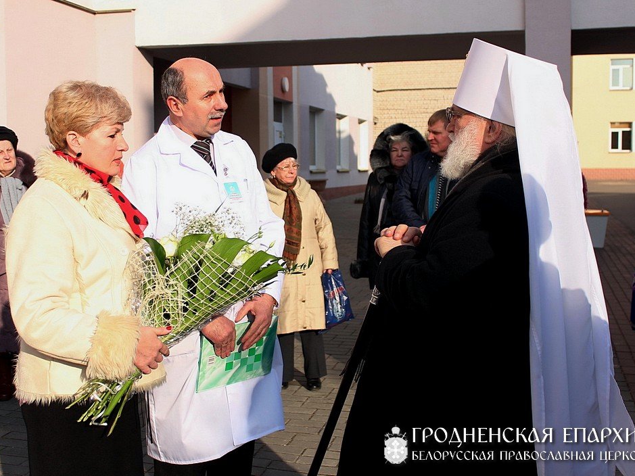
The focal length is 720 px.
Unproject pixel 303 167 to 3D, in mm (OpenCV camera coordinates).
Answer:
(-453, -2254, 23032)

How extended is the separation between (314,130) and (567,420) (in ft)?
78.3

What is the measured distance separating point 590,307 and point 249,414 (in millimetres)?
1520

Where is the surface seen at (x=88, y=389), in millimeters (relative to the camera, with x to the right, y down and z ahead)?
(-762, 504, 2400)

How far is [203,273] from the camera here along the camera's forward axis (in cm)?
241

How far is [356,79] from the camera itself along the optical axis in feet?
101

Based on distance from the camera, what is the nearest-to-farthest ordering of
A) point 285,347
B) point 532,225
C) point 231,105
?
1. point 532,225
2. point 285,347
3. point 231,105

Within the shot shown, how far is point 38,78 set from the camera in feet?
28.7

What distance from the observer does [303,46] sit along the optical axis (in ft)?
34.2

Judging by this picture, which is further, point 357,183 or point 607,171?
point 607,171

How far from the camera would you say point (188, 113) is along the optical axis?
324cm

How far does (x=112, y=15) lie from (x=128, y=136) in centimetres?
165

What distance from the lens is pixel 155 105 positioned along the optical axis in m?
13.3

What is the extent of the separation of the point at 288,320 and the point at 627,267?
883 cm

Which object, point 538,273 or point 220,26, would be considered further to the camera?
point 220,26

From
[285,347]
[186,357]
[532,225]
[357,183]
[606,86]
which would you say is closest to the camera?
[532,225]

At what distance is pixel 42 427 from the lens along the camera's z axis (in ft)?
8.16

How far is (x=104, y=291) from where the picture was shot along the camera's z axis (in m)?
2.52

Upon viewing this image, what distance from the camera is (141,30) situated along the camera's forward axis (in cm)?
990

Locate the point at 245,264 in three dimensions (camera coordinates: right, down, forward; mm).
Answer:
(-246, 89, 2481)

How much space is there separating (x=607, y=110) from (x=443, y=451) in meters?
43.3

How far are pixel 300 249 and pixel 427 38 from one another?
4828 mm

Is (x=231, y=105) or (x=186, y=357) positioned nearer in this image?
(x=186, y=357)
